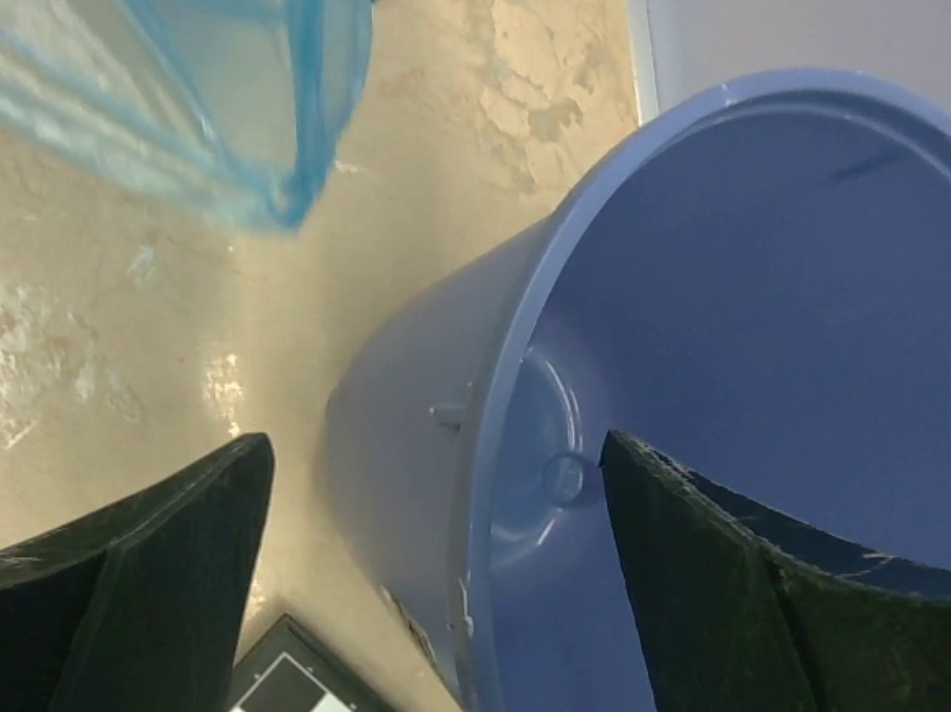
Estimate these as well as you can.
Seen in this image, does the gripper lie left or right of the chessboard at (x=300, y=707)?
right
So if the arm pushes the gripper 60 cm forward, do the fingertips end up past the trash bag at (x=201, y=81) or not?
Yes
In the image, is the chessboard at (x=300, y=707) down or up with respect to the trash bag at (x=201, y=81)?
down
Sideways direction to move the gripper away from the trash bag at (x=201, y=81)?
right
